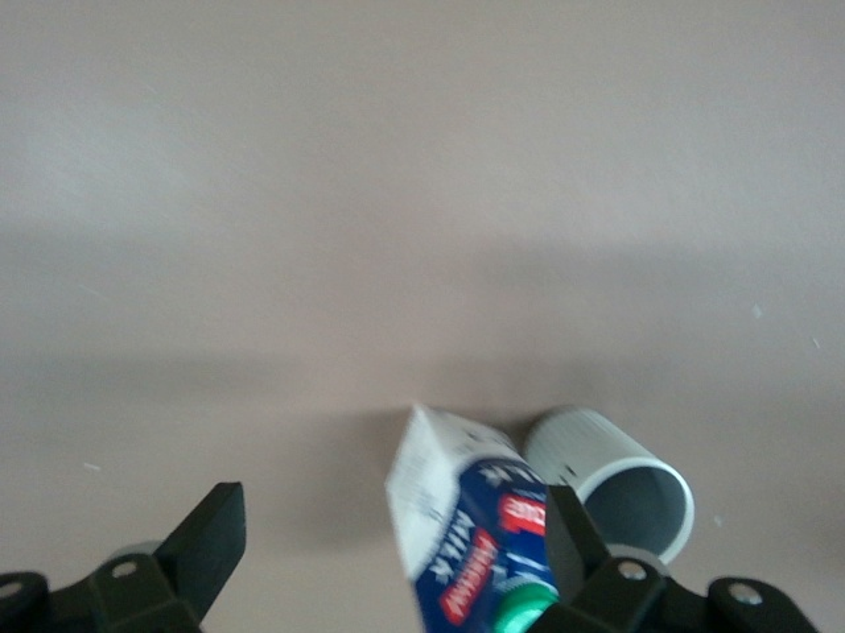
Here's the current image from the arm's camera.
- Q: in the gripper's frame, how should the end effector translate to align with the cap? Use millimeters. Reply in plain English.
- Getting the TCP in line with the cap takes 51 millimeters right and 60 millimeters down.
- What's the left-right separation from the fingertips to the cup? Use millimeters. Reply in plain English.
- The side-to-side move that centers the gripper on the cup is 161 millimeters right.
